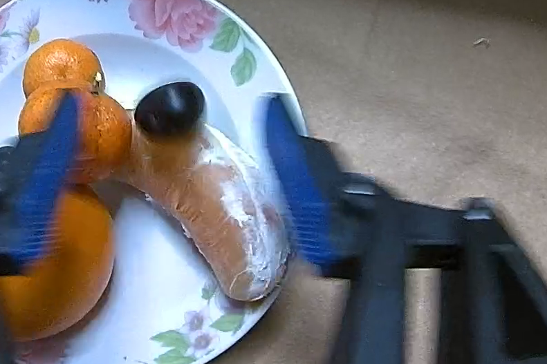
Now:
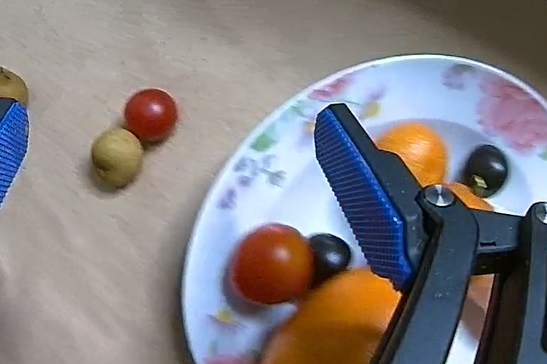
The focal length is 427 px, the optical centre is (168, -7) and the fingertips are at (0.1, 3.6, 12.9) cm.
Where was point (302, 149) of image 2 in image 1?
out of view
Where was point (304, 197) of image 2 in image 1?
out of view
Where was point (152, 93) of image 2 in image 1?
out of view
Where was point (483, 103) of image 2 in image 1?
[134, 8]
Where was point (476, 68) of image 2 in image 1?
out of view
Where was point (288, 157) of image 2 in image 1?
out of view
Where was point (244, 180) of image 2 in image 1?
out of view
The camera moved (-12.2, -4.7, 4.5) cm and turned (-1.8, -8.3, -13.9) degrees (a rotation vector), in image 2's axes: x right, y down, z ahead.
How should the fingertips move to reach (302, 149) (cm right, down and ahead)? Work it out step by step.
Same point in image 1: out of view, so can't triangulate
Estimated depth ≈ 16.0 cm
Right of the camera ≈ 5.5 cm
Down from the camera ≈ 6.4 cm
Offset = (right, down, depth) - fingertips = (5.5, 6.4, 16.0) - (0.1, 3.6, 12.9) = (5.4, 2.8, 3.1) cm
If I closed now, would that point be between the fingertips? no
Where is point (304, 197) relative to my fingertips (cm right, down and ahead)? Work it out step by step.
Same point in image 1: out of view, so can't triangulate
Estimated depth ≈ 15.7 cm
Right of the camera ≈ 5.7 cm
Down from the camera ≈ 8.5 cm
Offset = (right, down, depth) - fingertips = (5.7, 8.5, 15.7) - (0.1, 3.6, 12.9) = (5.6, 4.9, 2.8) cm
If I closed now, would that point be between the fingertips? no
